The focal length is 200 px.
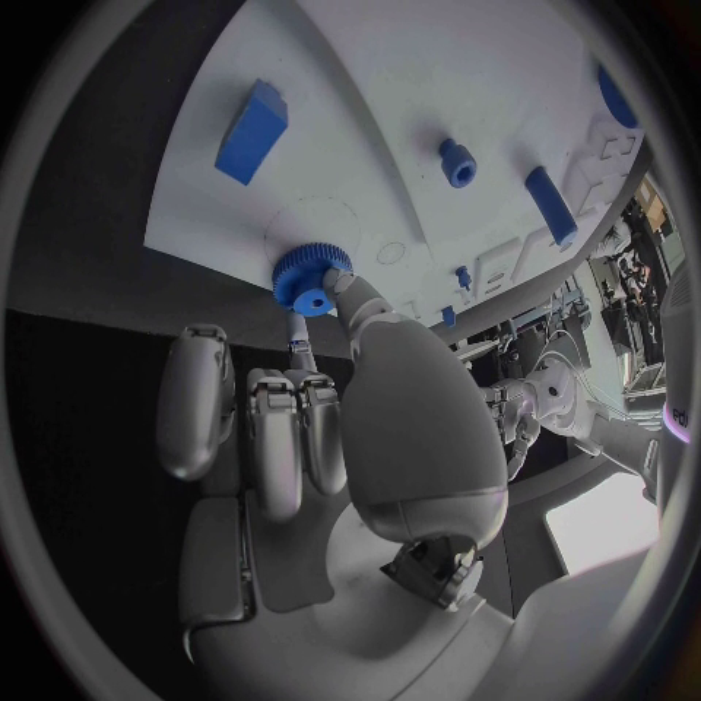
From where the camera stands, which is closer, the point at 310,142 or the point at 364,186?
the point at 310,142

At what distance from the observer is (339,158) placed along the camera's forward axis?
0.236 ft

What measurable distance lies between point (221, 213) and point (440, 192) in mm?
111

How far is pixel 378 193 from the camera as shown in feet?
0.31

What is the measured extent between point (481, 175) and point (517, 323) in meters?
1.46

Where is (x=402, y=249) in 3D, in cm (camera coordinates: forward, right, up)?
(14.0, 4.4, 6.3)

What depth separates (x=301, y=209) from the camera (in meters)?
0.09

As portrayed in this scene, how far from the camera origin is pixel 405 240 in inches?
5.17

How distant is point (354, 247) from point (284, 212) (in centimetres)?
5.3

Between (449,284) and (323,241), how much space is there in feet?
0.55

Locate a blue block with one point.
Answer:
(250, 130)

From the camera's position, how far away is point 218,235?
87 mm

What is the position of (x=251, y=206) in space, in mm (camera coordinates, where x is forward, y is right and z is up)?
(81, -46, 57)

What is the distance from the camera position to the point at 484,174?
0.07m

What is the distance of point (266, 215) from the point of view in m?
0.09

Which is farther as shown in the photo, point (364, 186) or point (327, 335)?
point (327, 335)

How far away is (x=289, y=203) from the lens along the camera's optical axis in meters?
0.09

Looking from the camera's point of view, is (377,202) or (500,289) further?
(500,289)
